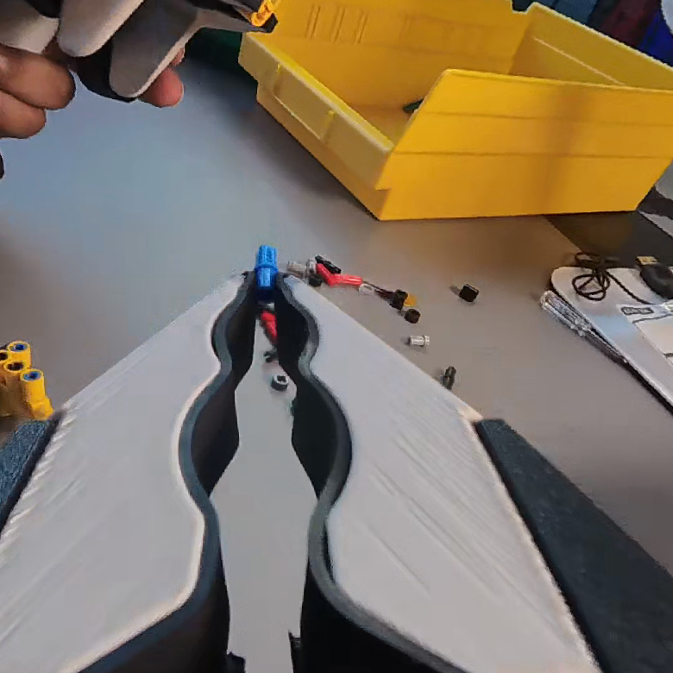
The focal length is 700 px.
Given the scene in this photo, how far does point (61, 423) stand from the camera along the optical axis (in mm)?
92

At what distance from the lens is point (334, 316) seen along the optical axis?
0.120 meters

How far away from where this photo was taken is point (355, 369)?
0.107 metres

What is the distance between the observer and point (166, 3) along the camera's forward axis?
28.5cm

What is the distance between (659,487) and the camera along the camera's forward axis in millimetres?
321

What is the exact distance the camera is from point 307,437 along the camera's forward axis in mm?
106

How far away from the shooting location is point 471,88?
0.402 metres
